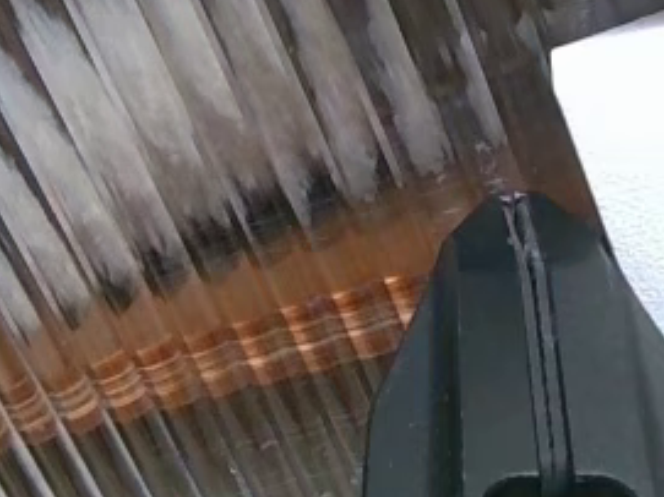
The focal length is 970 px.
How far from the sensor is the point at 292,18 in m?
0.119

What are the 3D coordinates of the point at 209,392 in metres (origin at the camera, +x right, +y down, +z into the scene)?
(-0.016, 0.020, 0.137)

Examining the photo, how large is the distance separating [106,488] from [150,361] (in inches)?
0.87

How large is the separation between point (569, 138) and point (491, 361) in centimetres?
3.8

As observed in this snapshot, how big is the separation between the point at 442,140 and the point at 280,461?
52 mm

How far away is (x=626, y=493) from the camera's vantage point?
6.7 centimetres

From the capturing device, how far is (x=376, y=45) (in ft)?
0.393

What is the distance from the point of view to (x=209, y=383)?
0.448 feet

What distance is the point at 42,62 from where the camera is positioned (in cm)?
12.5

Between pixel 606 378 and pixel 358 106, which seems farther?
pixel 358 106

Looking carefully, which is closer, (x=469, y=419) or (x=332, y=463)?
(x=469, y=419)

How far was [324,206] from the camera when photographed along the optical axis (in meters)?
0.120

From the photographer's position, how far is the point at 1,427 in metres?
0.145

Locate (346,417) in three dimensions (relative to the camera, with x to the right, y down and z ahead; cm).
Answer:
(0.2, 2.2, 12.7)

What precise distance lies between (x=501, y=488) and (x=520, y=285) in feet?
0.068

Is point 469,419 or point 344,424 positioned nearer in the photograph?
point 469,419

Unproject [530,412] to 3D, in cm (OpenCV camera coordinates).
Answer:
(1.5, 1.2, 7.2)

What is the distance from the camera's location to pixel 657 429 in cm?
7.0

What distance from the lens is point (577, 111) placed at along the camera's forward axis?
9.1 cm

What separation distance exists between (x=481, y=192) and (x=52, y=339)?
64mm

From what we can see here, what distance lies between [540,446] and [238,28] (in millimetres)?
70
